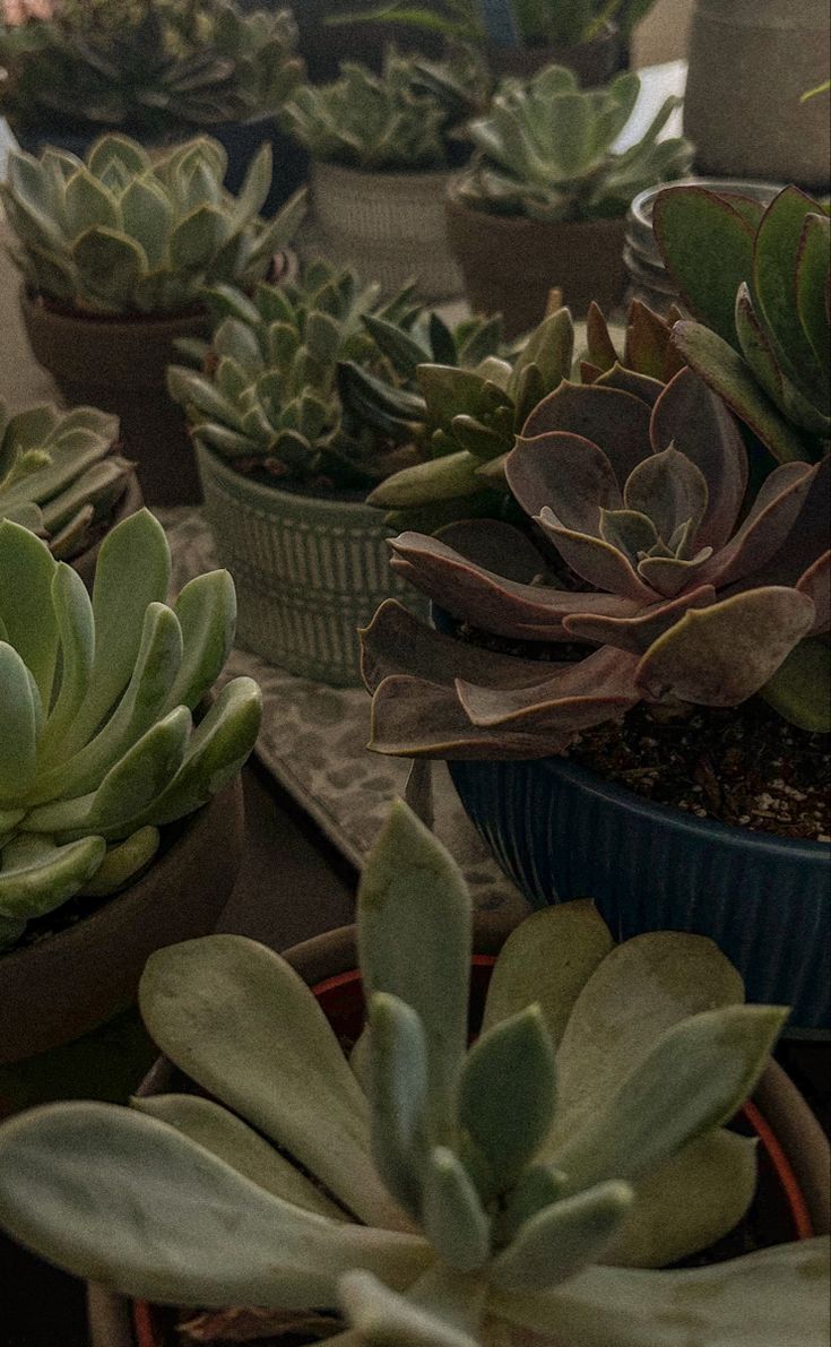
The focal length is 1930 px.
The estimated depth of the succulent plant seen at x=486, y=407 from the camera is 63.1 cm.
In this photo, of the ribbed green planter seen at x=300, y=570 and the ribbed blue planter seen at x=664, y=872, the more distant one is the ribbed green planter.
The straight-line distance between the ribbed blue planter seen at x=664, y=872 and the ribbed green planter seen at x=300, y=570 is 27.2 cm.
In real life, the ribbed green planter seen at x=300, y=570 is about 11.6 cm long.
